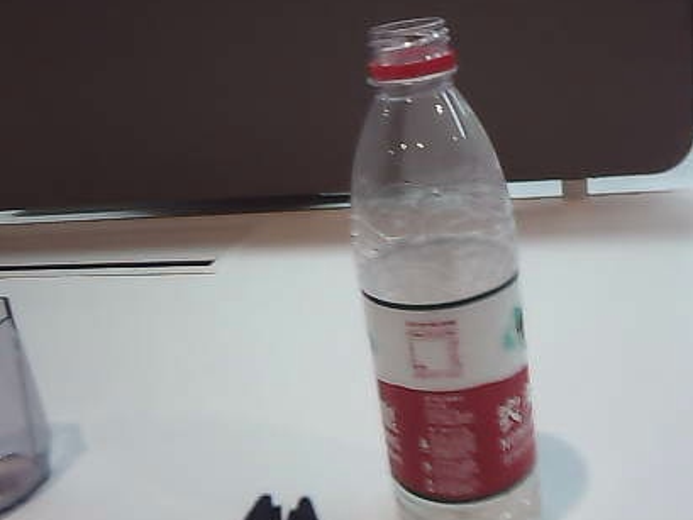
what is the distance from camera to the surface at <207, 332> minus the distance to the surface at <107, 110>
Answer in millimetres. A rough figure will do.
Around -200 mm.

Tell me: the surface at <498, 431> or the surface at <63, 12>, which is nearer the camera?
The surface at <498, 431>.

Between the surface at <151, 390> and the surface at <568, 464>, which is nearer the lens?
The surface at <568, 464>.

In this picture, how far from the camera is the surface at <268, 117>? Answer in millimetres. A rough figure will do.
Around 741 mm.

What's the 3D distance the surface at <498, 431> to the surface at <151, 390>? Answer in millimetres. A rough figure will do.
Around 289 mm.

